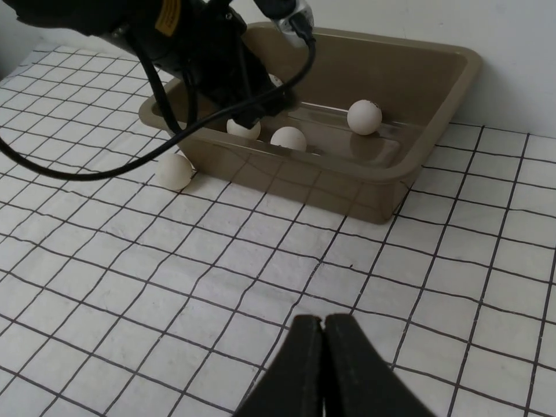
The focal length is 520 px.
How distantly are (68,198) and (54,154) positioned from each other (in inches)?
4.55

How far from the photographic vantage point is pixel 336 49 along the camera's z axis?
627 millimetres

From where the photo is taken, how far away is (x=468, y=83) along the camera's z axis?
51.2 centimetres

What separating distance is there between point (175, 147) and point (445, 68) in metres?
0.338

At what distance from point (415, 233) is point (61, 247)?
371mm

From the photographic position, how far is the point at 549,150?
55.5 centimetres

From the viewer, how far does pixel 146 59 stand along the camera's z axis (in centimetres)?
36.8

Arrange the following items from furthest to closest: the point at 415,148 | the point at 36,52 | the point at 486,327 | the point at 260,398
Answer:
the point at 36,52 > the point at 415,148 > the point at 486,327 > the point at 260,398

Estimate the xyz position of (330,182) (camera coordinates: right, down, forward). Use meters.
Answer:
(0.050, -0.025, 0.489)

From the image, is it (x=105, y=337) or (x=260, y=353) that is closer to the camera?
(x=260, y=353)

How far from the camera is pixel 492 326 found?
413 millimetres

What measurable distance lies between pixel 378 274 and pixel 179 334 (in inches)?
7.26

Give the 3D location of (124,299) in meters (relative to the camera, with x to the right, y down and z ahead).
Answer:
(-0.144, 0.086, 0.505)

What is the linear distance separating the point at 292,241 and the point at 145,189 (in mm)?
206

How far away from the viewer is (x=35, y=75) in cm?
92.8

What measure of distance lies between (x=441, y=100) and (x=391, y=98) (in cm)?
6.1

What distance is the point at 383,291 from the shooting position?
0.459 m

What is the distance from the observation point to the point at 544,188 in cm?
51.5

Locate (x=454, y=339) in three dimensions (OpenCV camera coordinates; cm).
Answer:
(14.1, 10.4, 41.0)

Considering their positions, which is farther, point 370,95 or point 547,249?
point 370,95

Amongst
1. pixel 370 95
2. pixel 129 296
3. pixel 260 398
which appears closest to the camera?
pixel 260 398

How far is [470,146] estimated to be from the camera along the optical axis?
22.99 inches
